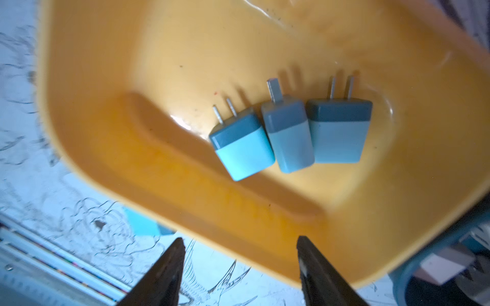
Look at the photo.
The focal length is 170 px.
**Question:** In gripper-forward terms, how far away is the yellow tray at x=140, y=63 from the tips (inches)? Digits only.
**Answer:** 3.8

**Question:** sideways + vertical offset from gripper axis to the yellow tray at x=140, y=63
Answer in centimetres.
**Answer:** left: 8.6 and up: 8.5

